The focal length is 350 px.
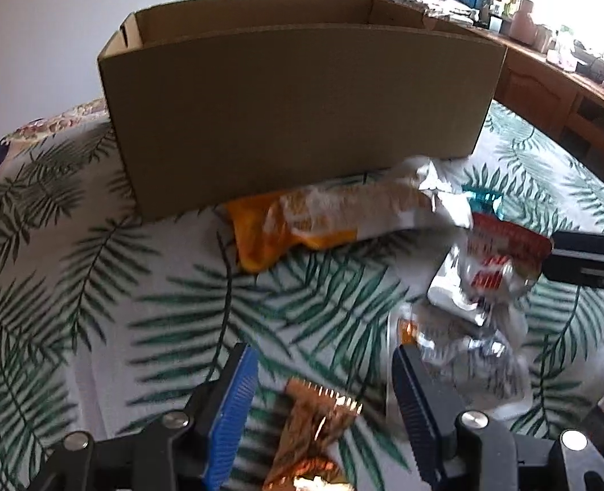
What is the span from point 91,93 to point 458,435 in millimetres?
2196

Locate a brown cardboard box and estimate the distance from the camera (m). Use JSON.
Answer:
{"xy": [295, 107], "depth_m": 0.211}

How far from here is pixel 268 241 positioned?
210 millimetres

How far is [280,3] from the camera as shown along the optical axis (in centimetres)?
34.5

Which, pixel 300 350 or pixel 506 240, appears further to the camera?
pixel 506 240

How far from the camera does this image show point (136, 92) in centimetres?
16.4

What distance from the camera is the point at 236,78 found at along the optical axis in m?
0.182

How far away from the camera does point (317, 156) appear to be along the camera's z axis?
0.249 meters

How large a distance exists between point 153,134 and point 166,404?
14.8 centimetres

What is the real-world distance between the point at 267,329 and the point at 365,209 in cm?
9.7

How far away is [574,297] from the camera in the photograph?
7.67 inches

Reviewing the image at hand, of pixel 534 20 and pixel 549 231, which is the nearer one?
pixel 549 231

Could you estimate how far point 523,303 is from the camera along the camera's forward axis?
7.63 inches

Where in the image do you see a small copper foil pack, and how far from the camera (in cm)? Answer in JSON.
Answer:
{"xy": [312, 443], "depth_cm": 12.4}

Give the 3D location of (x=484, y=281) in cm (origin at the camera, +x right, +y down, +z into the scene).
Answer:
(10.8, 2.0, 18.7)

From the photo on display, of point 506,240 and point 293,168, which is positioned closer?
point 506,240

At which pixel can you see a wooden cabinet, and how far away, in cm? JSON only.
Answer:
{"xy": [568, 95], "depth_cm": 92.8}

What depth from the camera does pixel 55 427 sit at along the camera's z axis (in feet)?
0.422

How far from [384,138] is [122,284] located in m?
0.214

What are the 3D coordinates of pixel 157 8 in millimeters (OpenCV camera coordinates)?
(-163, -263, 298)
